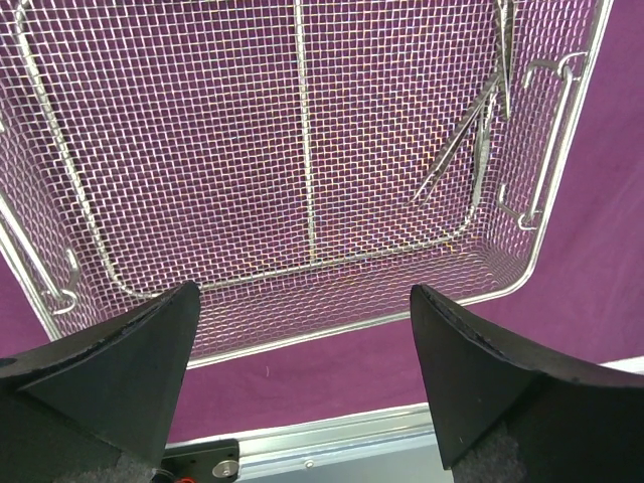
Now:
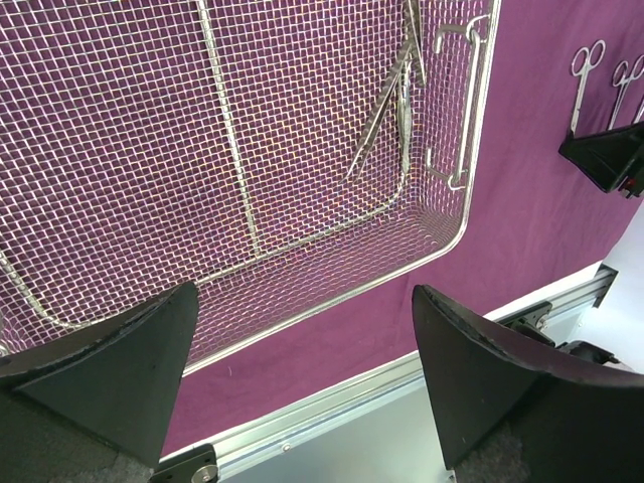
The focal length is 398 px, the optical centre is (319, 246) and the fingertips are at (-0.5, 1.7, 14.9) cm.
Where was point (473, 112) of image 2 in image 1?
[556, 151]
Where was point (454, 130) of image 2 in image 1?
[533, 168]
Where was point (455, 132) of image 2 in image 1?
[534, 170]
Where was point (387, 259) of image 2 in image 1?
[442, 289]
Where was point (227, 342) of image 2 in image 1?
[268, 338]
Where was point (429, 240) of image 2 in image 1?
[489, 279]
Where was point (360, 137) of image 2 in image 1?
[433, 162]
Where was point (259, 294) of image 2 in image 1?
[307, 299]
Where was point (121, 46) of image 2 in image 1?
[220, 51]
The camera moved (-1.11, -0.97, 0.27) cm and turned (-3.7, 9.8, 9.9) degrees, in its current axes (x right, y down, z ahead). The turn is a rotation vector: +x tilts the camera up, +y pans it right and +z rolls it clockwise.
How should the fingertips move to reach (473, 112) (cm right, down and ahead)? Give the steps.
In image 1: (556, 151)
Lens distortion: small, but the point shifts too little to triangulate reliably
Estimated depth: about 28.3 cm
Right of the camera = (x - centre x) * depth / focal length = (473 - 319) * 28.3 / 398 = 11.0 cm
Down from the camera = (y - centre y) * depth / focal length = (112 - 246) * 28.3 / 398 = -9.5 cm
From the fingertips = (right, down, depth) - fingertips = (11.0, -9.5, 28.3) - (-0.5, 1.7, 14.9) = (11.5, -11.2, 13.4) cm
Between the fingers? no
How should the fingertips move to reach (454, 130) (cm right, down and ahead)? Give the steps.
In image 1: (533, 168)
Lens distortion: small, but the point shifts too little to triangulate reliably
Estimated depth: about 30.5 cm
Right of the camera = (x - centre x) * depth / focal length = (454 - 319) * 30.5 / 398 = 10.3 cm
Down from the camera = (y - centre y) * depth / focal length = (130 - 246) * 30.5 / 398 = -8.9 cm
From the fingertips = (right, down, depth) - fingertips = (10.3, -8.9, 30.5) - (-0.5, 1.7, 14.9) = (10.8, -10.6, 15.6) cm
Between the fingers? no
